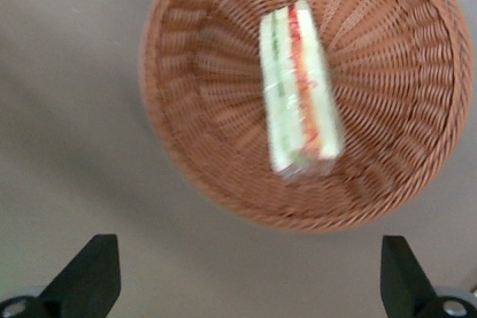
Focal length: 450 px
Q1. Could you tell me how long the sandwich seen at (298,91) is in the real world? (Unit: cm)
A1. Roughly 15.3 cm at its longest.

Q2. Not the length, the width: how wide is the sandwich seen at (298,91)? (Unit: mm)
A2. Close to 56 mm.

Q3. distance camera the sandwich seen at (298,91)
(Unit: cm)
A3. Close to 35.4 cm.

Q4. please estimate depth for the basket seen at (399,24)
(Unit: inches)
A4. It's about 16.2 in away.

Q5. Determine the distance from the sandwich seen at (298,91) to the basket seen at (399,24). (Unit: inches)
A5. Close to 5.0 in.

